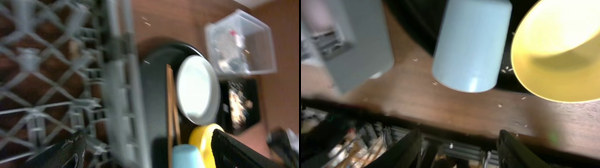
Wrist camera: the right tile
Tell me if the tool tip is pointed at the light blue cup at x=471, y=41 with no more than 2 centimetres of miss.
A) Yes
B) No

B

In which direction and by how much should the end effector translate sideways to align with the yellow bowl at x=569, y=44?
A) left by 13 centimetres
B) right by 13 centimetres

B

Suppose you drive the end effector forward by 5 centimetres. Would you still come up short of the yellow bowl at x=569, y=44?
A) Yes
B) No

A

Distance from the jaw tips to the light blue cup at x=471, y=41 along the approach axis?
A) 5 centimetres
B) 7 centimetres
C) 12 centimetres

B

